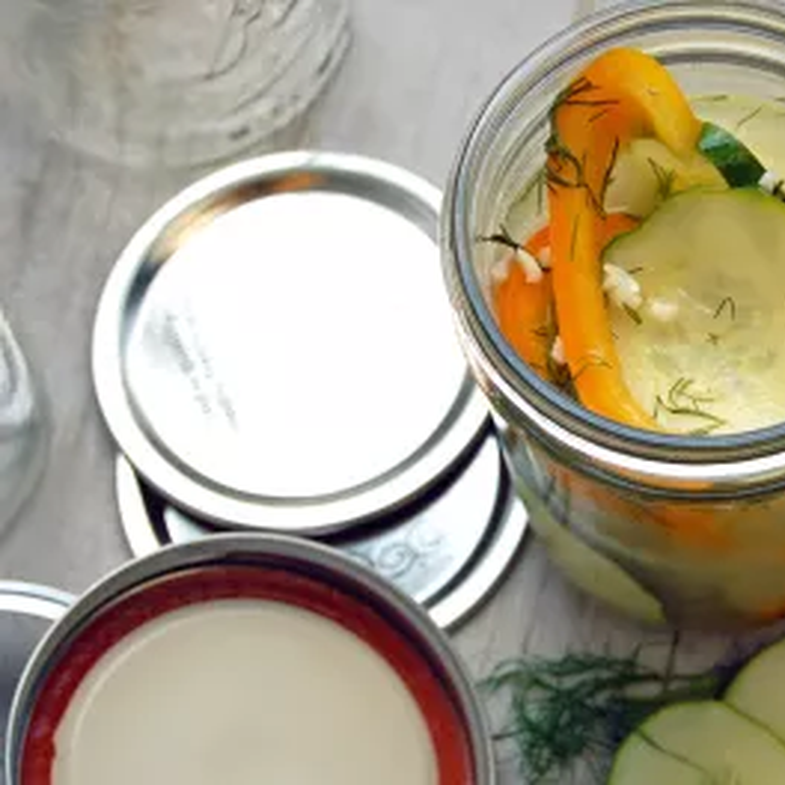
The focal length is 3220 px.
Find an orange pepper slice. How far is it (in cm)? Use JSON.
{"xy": [581, 215], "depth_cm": 57.5}
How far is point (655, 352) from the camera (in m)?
0.578
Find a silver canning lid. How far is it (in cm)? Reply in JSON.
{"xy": [396, 545], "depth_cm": 66.6}
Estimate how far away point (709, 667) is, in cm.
65.8
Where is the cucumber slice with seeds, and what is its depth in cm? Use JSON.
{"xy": [735, 313], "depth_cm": 57.7}
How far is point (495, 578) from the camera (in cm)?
66.0
